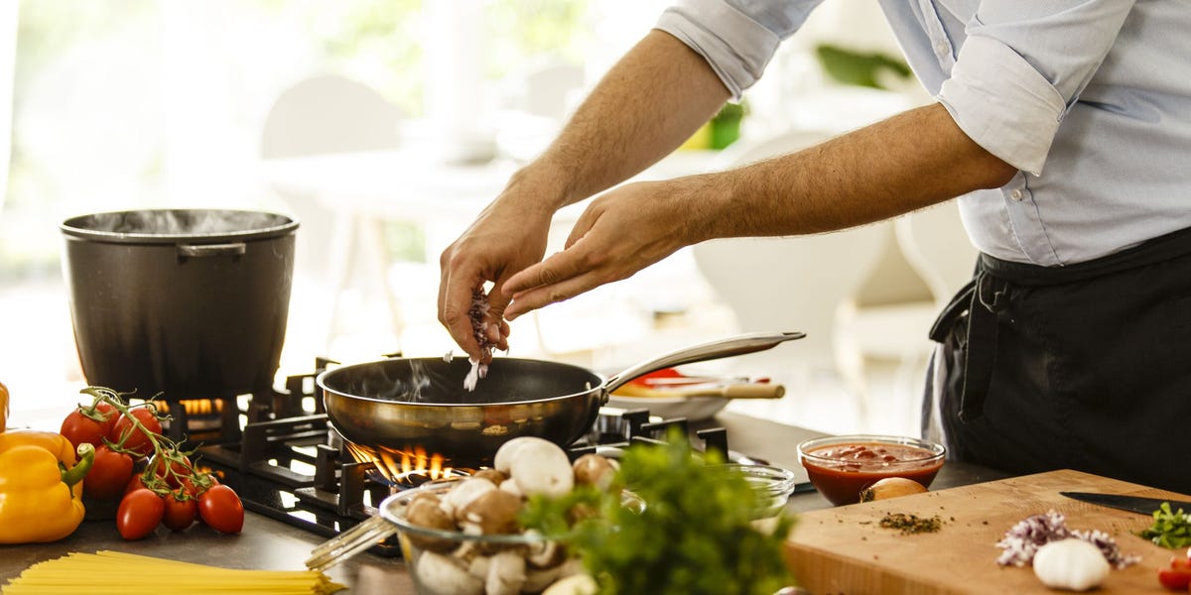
teleop here, will the black stock pot fit between the pads at 0.1 metres open?
No.
Give me the range from the camera to the black stock pot. In m, please.
I'd say 2.11 metres.
